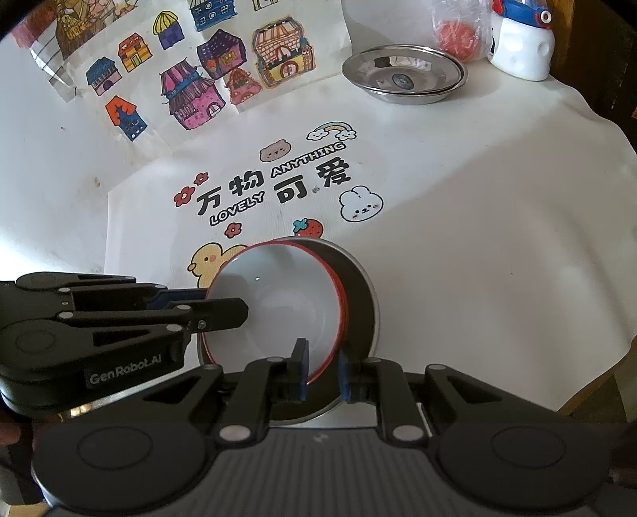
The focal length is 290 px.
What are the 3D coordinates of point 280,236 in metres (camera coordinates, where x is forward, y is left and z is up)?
(0.270, 0.039, 0.037)

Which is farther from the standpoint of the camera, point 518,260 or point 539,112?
point 539,112

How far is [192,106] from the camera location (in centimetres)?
34.6

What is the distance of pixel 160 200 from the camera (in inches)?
13.37

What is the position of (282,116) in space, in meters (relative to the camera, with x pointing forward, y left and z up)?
(0.351, 0.054, 0.214)

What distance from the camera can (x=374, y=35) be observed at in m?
0.329

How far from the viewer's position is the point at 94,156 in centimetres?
32.8

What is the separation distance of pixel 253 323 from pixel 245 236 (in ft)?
0.434

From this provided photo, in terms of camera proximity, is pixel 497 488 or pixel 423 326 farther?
pixel 423 326

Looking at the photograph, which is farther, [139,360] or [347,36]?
[347,36]

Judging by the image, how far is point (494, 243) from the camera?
0.720ft

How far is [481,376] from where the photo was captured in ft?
0.600

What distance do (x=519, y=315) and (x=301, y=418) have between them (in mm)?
177

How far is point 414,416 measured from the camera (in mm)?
61

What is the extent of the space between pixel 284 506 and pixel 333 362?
106mm

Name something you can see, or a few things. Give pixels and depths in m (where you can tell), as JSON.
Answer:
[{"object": "bowl", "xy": [278, 294], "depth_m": 0.172}, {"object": "steel dish", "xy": [404, 73], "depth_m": 0.328}, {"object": "plate", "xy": [359, 290], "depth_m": 0.156}, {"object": "white bottle", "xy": [521, 51]}, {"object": "plastic bag", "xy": [458, 28]}]

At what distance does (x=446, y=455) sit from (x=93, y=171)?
1.764ft

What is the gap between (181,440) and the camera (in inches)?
1.92
